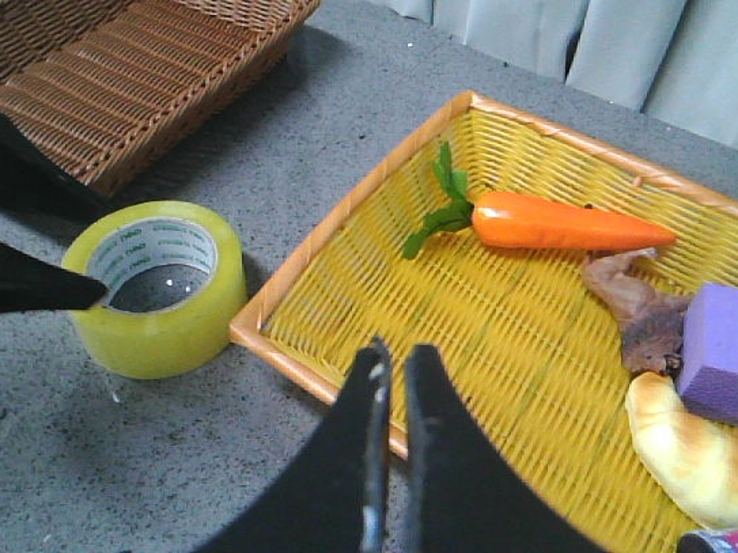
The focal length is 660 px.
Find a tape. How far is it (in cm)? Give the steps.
Position in the image: (146, 237)
Endpoints: (144, 202), (168, 375)
Span in the image = sqrt((168 - 144)^2 + (375 - 202)^2) = 175 px
Real span ≈ 12.0 cm
Depth = focal length * real span / span in the image = 660 * 12.0 / 175 = 45.3 cm
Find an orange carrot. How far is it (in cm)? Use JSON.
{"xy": [504, 219], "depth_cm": 47.3}
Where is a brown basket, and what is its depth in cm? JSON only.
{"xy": [109, 53], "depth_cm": 63.6}
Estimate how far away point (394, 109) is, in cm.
62.4
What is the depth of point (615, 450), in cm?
39.7
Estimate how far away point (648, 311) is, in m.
0.432
